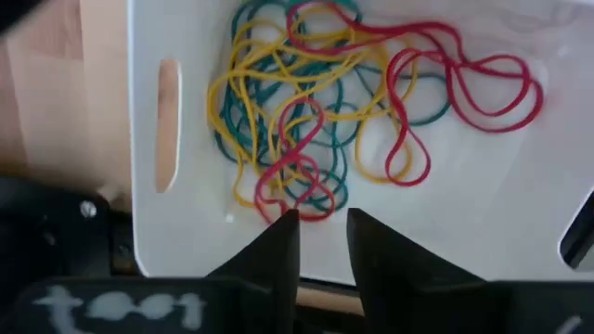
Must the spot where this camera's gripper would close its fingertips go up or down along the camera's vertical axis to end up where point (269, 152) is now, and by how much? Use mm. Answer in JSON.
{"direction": "up", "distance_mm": 30}

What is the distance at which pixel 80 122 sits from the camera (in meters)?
0.188

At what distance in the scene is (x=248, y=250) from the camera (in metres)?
0.073

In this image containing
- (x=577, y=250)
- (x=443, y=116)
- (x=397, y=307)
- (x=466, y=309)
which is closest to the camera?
(x=466, y=309)

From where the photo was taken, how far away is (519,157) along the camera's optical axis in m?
0.184

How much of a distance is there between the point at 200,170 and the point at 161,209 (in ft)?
0.134

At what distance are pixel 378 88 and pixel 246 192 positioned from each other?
0.104 metres

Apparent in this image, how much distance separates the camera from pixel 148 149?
0.113m

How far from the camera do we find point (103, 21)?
0.541ft

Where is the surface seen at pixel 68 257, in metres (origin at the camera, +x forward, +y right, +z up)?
(0.197, -0.153, -0.058)

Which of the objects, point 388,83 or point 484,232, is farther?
point 484,232

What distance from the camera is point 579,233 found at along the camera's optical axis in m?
0.196

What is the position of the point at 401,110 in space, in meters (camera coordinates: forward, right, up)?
(0.169, 0.058, 0.033)

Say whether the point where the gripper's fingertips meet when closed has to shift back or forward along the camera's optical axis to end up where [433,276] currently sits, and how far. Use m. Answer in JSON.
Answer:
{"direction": "back", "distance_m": 0.049}

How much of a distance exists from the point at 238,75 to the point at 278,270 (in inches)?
5.03

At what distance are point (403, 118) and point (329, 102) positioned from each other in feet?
0.140

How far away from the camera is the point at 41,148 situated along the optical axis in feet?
0.645

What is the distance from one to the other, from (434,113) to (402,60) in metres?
0.037

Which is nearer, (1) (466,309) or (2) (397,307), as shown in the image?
(1) (466,309)

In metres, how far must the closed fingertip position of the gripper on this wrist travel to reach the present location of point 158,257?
0.077

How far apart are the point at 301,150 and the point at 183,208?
75 millimetres

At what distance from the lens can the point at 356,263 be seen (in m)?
0.095

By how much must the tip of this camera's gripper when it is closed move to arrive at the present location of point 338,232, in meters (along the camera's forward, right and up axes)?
(0.088, 0.016, -0.022)

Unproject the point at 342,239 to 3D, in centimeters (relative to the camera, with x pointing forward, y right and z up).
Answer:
(19.2, 2.8, -4.4)

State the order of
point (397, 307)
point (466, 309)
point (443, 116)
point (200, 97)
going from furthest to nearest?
point (443, 116) > point (200, 97) > point (397, 307) > point (466, 309)

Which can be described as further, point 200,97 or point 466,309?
point 200,97

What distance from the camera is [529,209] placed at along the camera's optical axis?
181 mm
